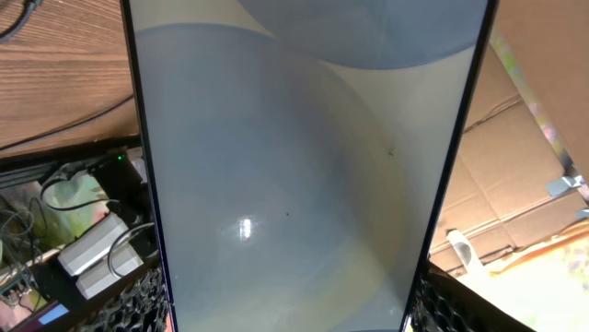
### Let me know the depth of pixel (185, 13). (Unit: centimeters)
6.2 centimeters or so.

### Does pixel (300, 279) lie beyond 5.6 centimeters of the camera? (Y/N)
Y

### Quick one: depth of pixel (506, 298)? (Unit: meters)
Looks like 0.925 meters.

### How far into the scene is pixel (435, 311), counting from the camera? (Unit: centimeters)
Its depth is about 7.9 centimeters.

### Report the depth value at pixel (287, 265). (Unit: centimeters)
About 8.5 centimeters from the camera.

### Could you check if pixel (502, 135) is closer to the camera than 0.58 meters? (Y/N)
N

